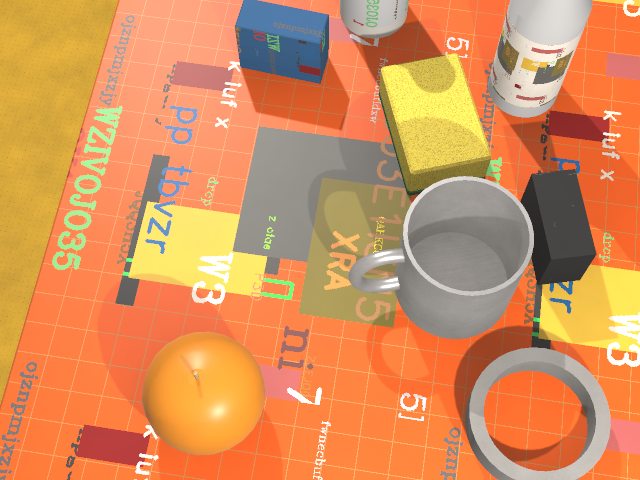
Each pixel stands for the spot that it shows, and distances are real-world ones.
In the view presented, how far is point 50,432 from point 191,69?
31.1cm

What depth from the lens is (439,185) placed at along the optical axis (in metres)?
0.68

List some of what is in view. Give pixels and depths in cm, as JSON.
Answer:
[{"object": "mug", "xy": [458, 254], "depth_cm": 74.8}, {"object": "box", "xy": [282, 40], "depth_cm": 76.9}]

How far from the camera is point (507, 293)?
2.184ft

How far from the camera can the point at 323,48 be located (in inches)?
30.88

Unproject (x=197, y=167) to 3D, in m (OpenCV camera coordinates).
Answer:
(-0.096, -0.057, 0.784)

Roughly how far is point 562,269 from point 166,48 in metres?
0.37

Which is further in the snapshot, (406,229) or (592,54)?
(592,54)

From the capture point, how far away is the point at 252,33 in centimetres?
77.0

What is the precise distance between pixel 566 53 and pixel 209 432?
14.55 inches

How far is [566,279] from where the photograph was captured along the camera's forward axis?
0.74 metres

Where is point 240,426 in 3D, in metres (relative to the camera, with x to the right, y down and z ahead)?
(-0.052, 0.121, 0.647)

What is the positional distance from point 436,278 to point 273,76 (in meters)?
0.22

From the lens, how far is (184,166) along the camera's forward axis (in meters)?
0.78

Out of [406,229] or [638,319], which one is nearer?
[406,229]

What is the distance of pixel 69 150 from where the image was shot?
1.71 m

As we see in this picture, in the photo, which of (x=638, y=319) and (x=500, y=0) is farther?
(x=500, y=0)

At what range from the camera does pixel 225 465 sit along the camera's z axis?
691 mm
